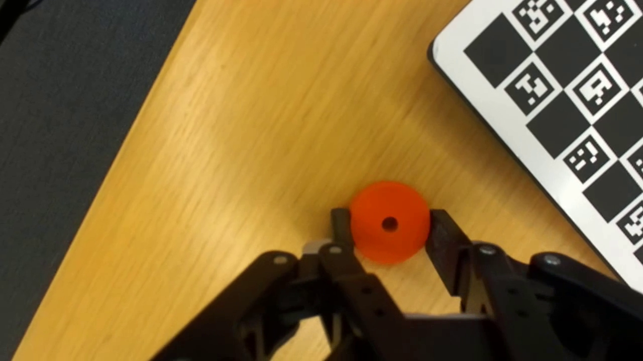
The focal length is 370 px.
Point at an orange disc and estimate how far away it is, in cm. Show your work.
Pixel: (389, 207)
Edges: (388, 181), (392, 263)
Size in pixels = sqrt((392 - 388)^2 + (263 - 181)^2) = 82 px
Actual size ≈ 3.5 cm
Distance from the camera = focal length * actual size / size in pixels = 370 * 3.5 / 82 = 15.8 cm
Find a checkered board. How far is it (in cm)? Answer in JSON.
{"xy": [539, 58], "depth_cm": 14.4}
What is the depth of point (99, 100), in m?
1.122
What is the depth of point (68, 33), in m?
1.077
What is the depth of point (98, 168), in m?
1.164
